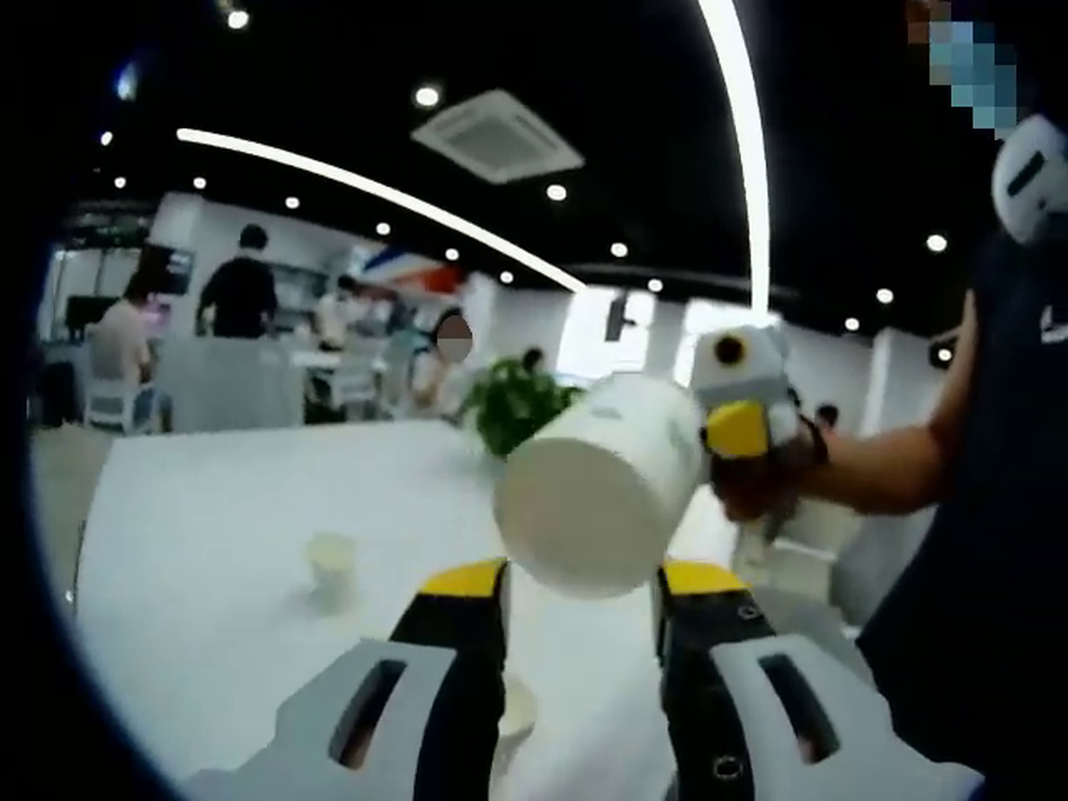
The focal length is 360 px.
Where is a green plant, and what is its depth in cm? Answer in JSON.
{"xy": [513, 401], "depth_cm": 82.0}
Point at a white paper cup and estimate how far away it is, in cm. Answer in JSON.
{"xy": [594, 493], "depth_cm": 9.3}
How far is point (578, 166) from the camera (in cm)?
214.0
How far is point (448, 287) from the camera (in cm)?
595.1
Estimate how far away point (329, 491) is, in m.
0.59
